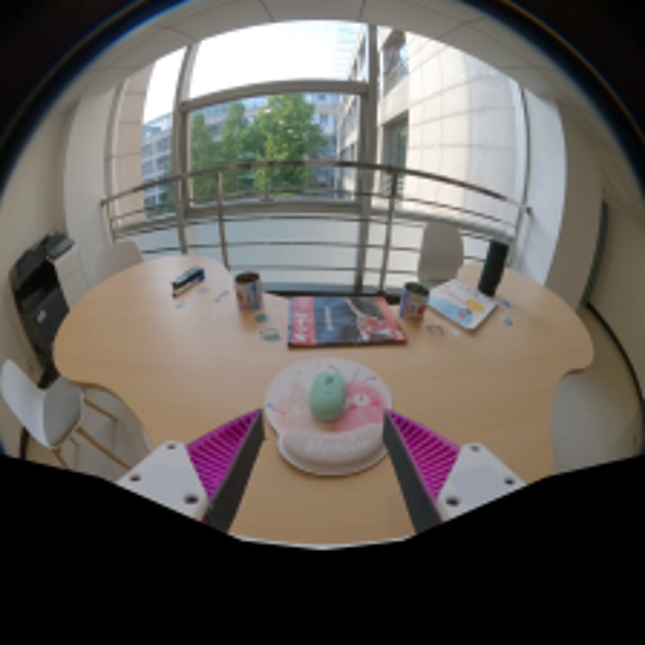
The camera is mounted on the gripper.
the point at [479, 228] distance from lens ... 1.88 m
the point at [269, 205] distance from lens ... 1.81 m
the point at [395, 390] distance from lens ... 0.46 m
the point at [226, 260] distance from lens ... 1.97 m
